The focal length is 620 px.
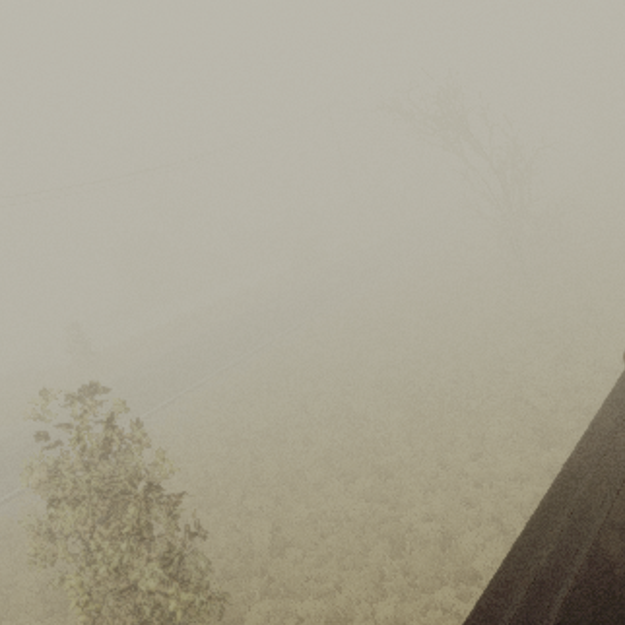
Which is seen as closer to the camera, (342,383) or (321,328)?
(342,383)

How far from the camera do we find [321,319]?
111 ft

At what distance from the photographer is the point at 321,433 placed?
19171 mm

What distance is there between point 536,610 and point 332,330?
27.3 meters

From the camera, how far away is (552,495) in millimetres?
5134

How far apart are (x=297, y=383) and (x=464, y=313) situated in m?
8.17

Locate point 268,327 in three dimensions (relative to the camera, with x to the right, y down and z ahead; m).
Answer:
(-2.62, 0.93, 34.29)

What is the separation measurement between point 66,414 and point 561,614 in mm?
27891

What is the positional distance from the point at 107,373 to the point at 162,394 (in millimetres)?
9080

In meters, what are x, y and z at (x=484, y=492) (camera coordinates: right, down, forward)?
(3.71, 4.09, 14.56)

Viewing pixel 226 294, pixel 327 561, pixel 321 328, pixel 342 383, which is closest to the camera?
pixel 327 561

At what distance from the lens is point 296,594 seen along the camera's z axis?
12.3 m

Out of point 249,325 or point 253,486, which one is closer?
point 253,486

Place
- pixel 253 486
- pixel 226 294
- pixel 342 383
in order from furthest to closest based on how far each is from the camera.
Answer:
pixel 226 294, pixel 342 383, pixel 253 486

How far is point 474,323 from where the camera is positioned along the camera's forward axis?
87.3ft

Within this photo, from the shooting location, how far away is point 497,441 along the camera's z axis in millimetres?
16963

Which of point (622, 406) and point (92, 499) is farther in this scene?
point (92, 499)
